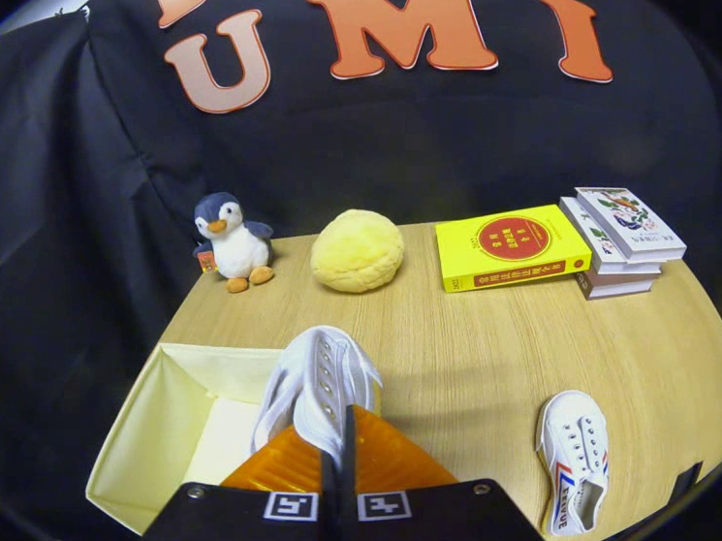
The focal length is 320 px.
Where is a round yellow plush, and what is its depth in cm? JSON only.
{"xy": [357, 251], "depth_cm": 50.2}
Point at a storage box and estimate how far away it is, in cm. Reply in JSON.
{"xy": [163, 422], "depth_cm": 31.2}
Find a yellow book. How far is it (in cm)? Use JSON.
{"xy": [511, 247], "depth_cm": 48.4}
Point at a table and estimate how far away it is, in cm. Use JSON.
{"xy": [483, 354], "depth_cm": 40.1}
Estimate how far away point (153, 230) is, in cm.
89.2
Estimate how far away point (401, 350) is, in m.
0.447
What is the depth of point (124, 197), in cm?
78.6
